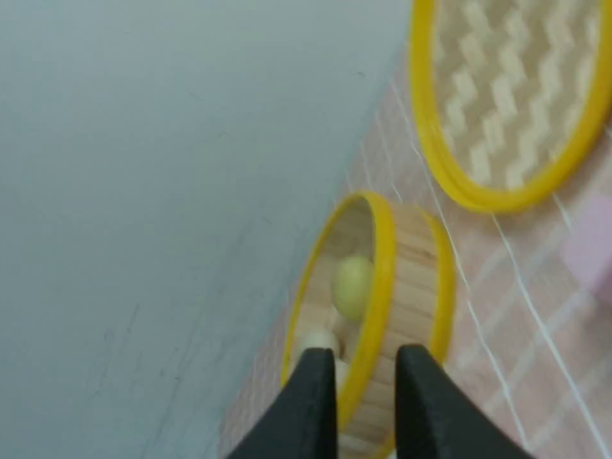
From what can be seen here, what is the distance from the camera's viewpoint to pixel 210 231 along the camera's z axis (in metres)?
0.870

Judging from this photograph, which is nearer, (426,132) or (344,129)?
(426,132)

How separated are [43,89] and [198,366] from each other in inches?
20.58

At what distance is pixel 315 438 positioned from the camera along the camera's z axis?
0.081 m

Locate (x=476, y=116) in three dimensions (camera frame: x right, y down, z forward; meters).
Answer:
(0.134, -0.089, 0.451)

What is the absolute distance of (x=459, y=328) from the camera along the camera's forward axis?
420mm

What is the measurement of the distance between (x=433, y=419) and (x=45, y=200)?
0.834 meters

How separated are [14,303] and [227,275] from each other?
1.061ft

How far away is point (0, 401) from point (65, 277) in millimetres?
299

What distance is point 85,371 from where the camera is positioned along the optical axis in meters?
1.007

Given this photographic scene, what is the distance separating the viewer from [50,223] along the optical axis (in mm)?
846

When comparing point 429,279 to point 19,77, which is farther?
point 19,77

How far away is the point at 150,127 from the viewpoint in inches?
30.51

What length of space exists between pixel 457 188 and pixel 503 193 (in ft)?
0.180

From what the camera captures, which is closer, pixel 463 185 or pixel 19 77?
pixel 463 185

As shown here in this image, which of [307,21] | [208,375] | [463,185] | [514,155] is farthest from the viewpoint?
[208,375]

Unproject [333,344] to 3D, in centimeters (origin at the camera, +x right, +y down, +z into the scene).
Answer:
(2.7, 11.4, 57.0)

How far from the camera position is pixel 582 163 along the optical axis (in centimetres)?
33.4

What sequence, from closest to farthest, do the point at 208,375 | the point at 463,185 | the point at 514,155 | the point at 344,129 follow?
the point at 514,155 < the point at 463,185 < the point at 344,129 < the point at 208,375

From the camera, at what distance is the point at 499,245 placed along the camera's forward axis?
39.9 cm

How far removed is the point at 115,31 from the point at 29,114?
161mm

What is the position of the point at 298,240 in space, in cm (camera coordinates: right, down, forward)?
(-1.2, 1.7, 89.1)

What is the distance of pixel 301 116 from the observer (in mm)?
777
